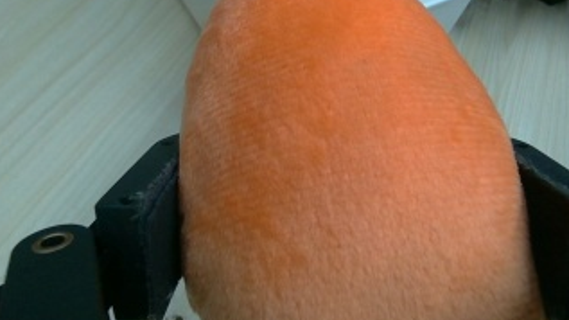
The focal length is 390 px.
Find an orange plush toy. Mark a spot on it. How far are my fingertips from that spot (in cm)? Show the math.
Where the fingertips would meet: pixel (336, 157), depth: about 11.4 cm
Orange plush toy: pixel (354, 232), depth: about 6.0 cm
Forward = object depth - fingertip depth = 6.0 - 11.4 = -5.4 cm
Right of the fingertips: about -0.2 cm
Down from the fingertips: about 0.8 cm
Distance = sqrt(forward^2 + right^2 + down^2) = sqrt((-5.4)^2 + (-0.2)^2 + 0.8^2) = 5.5 cm
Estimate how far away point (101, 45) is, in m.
0.290
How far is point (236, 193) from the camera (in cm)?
6.6
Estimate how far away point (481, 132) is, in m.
0.070
